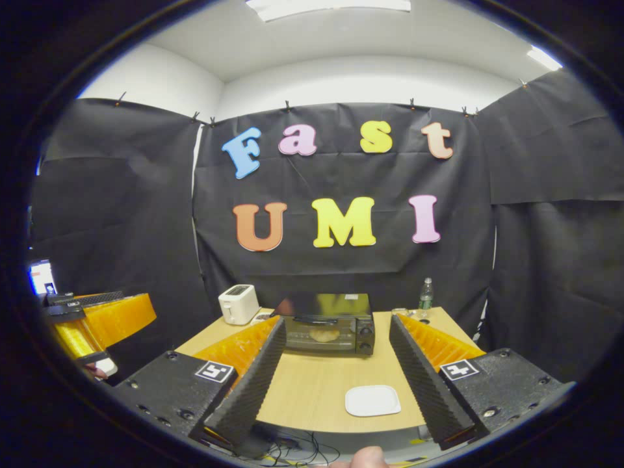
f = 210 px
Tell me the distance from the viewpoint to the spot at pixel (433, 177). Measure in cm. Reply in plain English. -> The spot at pixel (433, 177) has a depth from the camera of 106 centimeters.
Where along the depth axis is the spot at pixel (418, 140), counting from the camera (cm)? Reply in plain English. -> The range from the camera to the spot at pixel (418, 140) is 107 centimeters.
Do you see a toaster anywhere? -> yes
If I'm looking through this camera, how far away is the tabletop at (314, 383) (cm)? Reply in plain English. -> Seen from the camera, the tabletop at (314, 383) lies at a depth of 48 centimeters.
